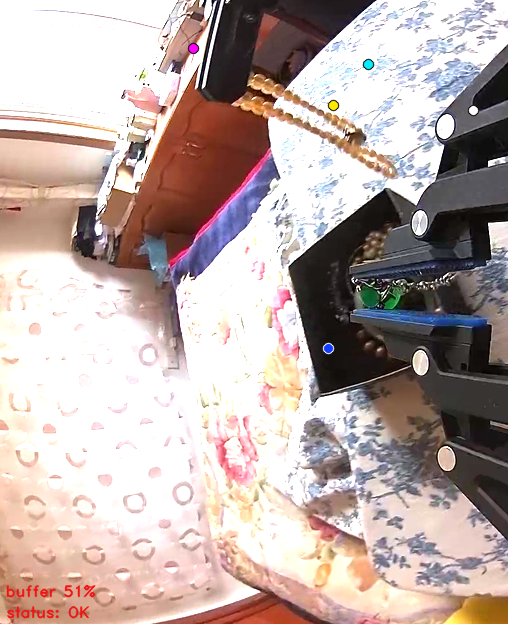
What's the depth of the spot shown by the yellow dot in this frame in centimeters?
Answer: 31.9
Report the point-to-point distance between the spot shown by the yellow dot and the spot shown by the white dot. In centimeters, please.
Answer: 35.0
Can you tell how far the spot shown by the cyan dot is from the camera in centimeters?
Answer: 26.6
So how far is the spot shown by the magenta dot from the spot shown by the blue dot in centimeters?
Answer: 157.5
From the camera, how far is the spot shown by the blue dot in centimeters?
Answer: 27.3
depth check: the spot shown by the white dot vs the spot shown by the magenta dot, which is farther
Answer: spot shown by the magenta dot
